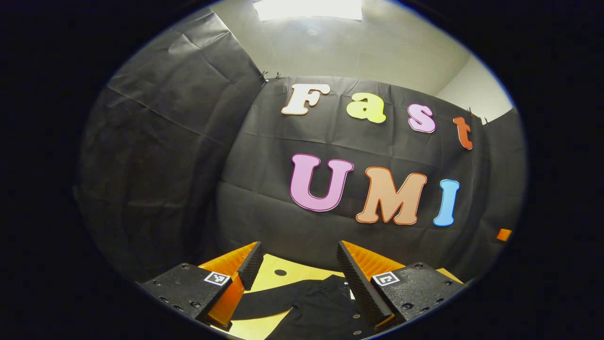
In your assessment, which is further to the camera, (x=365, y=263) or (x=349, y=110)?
(x=349, y=110)

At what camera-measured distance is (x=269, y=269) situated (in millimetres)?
495

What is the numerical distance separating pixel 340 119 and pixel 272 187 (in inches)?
21.64

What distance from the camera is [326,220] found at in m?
0.65

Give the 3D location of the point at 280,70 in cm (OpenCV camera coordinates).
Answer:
(-19.0, -98.9, 100.6)

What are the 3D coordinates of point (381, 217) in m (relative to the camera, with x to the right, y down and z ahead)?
(0.365, 0.240, 0.595)

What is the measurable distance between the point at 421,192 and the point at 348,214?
0.40 m

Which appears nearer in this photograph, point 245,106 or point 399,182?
point 399,182

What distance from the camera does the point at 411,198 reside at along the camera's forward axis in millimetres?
572

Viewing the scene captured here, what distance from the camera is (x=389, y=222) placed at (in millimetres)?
581

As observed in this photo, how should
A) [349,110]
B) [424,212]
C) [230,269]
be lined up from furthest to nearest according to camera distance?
[349,110] → [424,212] → [230,269]

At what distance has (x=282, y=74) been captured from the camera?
1065 mm

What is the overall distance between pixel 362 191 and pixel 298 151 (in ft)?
1.27

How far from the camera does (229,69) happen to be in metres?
0.61

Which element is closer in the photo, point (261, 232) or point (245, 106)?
point (261, 232)

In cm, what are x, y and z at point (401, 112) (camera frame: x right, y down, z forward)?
(57.0, -38.5, 66.0)

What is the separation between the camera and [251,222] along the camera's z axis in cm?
71.1

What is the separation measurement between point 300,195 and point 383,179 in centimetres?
40.5

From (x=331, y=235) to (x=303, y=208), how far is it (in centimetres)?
19.9

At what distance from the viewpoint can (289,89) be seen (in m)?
0.91

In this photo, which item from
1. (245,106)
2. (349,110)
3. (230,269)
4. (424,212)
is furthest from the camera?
(245,106)

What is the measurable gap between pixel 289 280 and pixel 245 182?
0.59 metres

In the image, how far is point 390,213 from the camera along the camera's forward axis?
0.58 m
